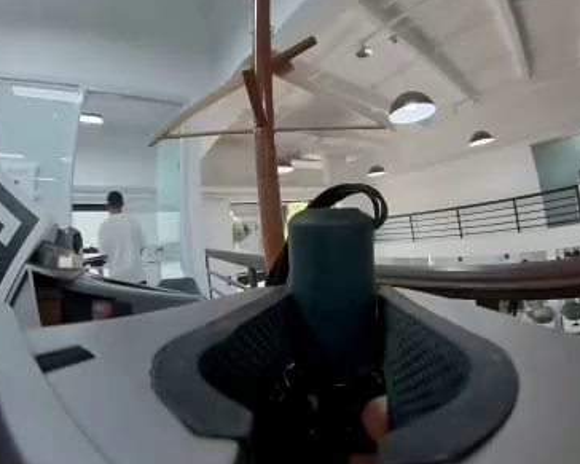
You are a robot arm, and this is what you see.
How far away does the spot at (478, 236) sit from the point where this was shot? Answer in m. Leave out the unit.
5.18
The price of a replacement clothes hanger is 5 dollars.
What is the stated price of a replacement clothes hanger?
5 dollars
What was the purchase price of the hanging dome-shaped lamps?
The price of the lamps cannot be determined from the photo.
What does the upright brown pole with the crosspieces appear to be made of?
It appears to be made of wood.
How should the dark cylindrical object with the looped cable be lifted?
By its body, not the cable
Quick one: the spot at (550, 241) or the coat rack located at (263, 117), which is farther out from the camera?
spot at (550, 241)
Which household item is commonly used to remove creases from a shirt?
A clothes iron
